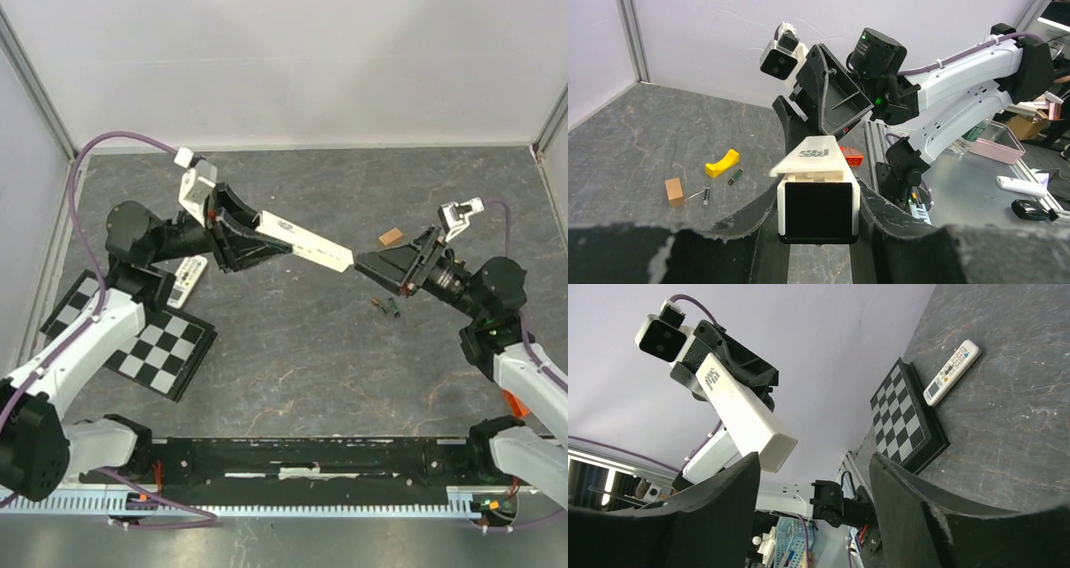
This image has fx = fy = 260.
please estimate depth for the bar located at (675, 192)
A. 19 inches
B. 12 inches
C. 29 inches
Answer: A
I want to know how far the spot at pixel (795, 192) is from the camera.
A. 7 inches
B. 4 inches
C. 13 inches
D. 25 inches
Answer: B
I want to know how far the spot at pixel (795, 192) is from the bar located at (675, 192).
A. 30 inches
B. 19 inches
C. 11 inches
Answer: B
